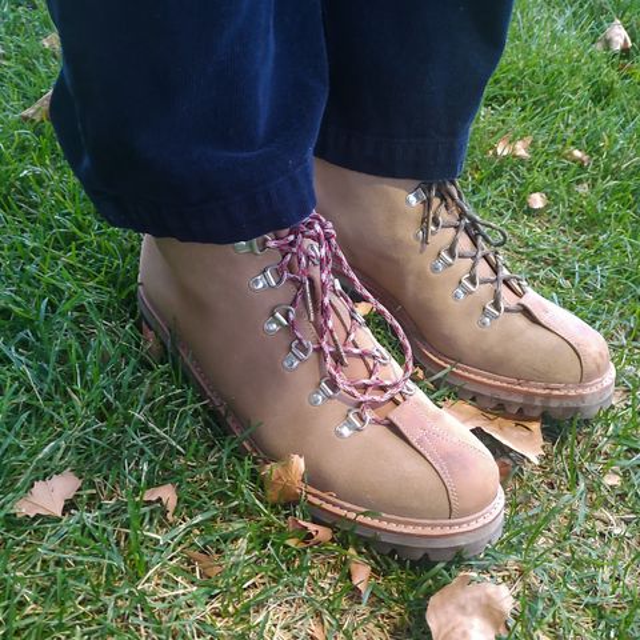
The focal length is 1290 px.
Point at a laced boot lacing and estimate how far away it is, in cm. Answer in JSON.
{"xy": [331, 348], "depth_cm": 80.0}
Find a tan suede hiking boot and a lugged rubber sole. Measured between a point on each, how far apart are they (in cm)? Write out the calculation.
Tan suede hiking boot: pixel (320, 388), depth ≈ 79.9 cm
Lugged rubber sole: pixel (331, 504), depth ≈ 80.0 cm
Difference in the image plane ≈ 7.3 cm
Depth difference = 80.0 - 79.9 = 0.1 cm
Total distance = √(difference in the image plane² + depth difference²) = √(7.3² + 0.1²) = 7.3 cm
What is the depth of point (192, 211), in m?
0.713
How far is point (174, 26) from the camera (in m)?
0.658
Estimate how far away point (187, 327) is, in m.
0.837
